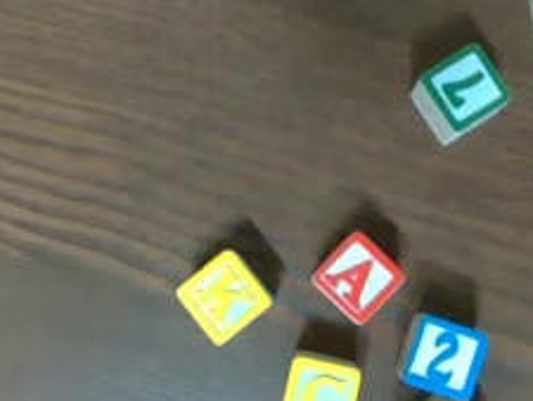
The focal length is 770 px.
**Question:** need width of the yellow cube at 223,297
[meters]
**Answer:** 0.030 meters

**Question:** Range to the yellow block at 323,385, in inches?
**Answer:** 12.8 inches

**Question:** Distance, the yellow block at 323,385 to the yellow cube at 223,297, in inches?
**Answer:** 2.2 inches

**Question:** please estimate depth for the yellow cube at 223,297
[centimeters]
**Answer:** 32.7 centimeters

